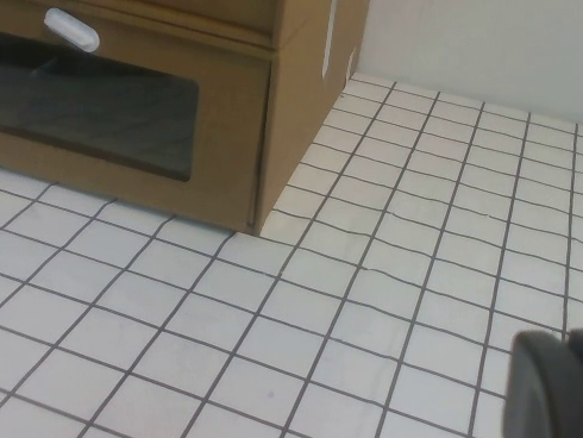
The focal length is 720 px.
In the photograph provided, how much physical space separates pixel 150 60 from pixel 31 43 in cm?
9.1

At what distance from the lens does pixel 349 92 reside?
2.498 feet

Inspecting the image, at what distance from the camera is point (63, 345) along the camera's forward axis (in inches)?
16.52

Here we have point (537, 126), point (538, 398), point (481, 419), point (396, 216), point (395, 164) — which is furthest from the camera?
point (537, 126)

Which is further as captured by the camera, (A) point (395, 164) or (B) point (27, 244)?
(A) point (395, 164)

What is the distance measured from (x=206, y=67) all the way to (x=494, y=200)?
284 mm

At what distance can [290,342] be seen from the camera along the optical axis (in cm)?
44.5

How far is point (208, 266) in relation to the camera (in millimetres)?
497

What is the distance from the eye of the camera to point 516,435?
111 mm

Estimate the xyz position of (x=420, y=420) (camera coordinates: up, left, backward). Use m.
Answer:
(-0.115, -0.073, -0.406)

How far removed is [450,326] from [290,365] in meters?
0.117

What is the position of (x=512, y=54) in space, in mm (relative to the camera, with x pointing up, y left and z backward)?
(170, -227, -753)

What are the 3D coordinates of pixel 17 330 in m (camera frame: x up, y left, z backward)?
(-0.066, 0.163, -0.426)

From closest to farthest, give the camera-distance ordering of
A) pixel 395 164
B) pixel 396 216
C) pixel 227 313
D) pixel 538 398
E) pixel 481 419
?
pixel 538 398, pixel 481 419, pixel 227 313, pixel 396 216, pixel 395 164

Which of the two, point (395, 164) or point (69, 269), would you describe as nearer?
point (69, 269)

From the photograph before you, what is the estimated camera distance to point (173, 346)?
0.430 m

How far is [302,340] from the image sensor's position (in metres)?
0.447

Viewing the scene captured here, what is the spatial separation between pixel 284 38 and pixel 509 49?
379mm

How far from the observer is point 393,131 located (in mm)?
701

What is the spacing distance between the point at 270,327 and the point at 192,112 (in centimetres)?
15.5

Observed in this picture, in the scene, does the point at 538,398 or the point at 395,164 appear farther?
the point at 395,164

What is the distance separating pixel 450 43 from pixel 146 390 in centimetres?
52.4

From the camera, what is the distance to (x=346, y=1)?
2.053 feet
